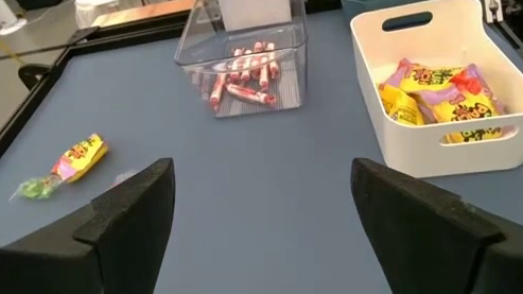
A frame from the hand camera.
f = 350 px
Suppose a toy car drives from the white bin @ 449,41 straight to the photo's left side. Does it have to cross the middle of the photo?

yes

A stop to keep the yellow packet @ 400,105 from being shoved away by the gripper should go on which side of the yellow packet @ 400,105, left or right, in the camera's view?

right

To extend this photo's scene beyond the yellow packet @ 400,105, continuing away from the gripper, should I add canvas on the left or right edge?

right

